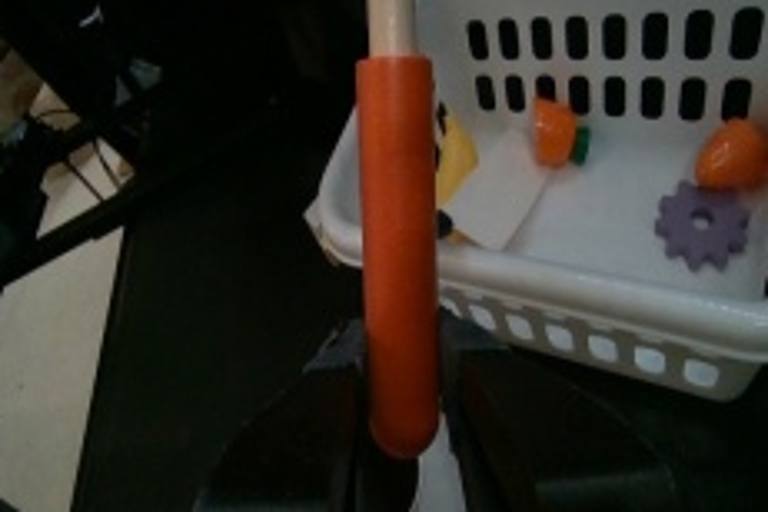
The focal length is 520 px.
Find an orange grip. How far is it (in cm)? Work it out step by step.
Pixel: (393, 94)
Opposite edges: (362, 258), (432, 256)
Span in the image = sqrt((432 - 362)^2 + (258 - 256)^2) = 70 px
Real span ≈ 1.7 cm
Distance from the camera = focal length * real span / span in the image = 520 * 1.7 / 70 = 12.6 cm
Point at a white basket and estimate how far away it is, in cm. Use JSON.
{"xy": [653, 48], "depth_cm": 35.9}
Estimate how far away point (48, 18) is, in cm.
63.9
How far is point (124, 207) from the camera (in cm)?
62.3
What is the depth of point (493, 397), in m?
0.096
